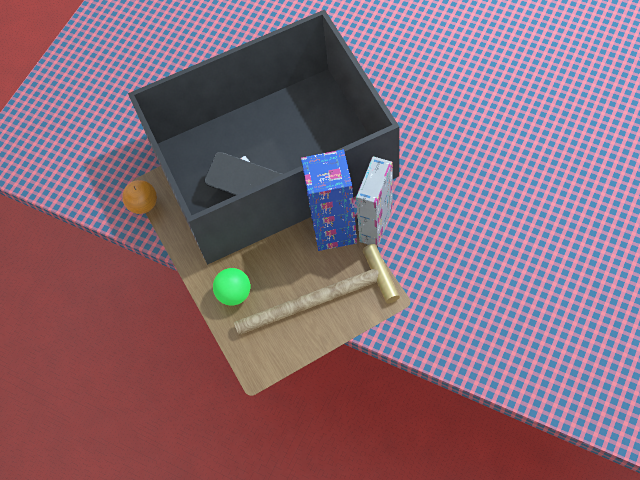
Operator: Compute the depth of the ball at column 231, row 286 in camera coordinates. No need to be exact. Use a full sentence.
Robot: Along the camera's viewing axis, the ball at column 231, row 286 is 1.6 m out.
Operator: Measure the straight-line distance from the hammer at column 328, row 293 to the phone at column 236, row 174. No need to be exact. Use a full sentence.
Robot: Going straight from the hammer at column 328, row 293 to the phone at column 236, row 174 covers 0.3 m.
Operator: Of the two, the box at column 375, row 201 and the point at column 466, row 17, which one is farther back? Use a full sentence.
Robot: For the box at column 375, row 201 versus the point at column 466, row 17, the deeper object is the point at column 466, row 17.
